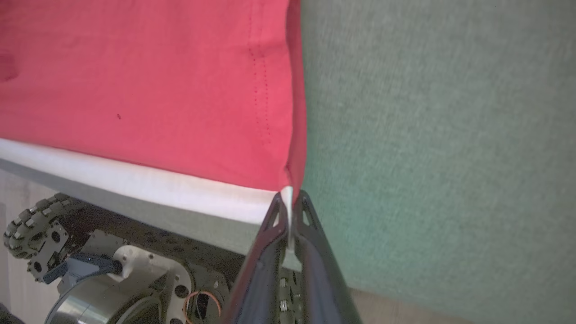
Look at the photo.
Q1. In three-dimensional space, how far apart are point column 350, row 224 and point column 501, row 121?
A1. About 9.7 cm

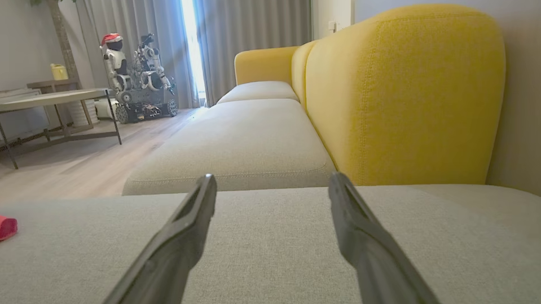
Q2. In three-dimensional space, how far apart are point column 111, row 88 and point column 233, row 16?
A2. About 182.9 cm

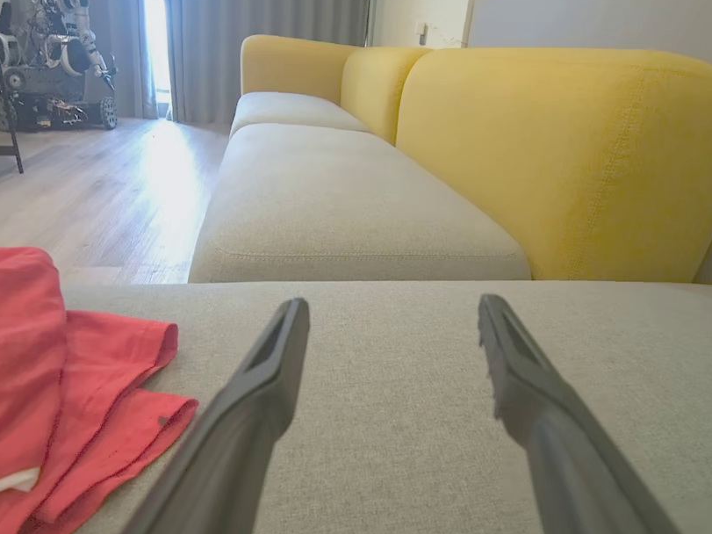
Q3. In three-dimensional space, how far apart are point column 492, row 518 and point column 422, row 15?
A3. About 249.9 cm

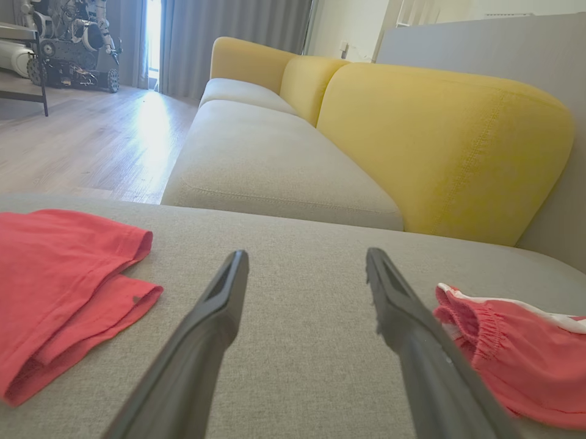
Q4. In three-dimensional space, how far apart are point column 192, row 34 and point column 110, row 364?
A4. About 371.2 cm

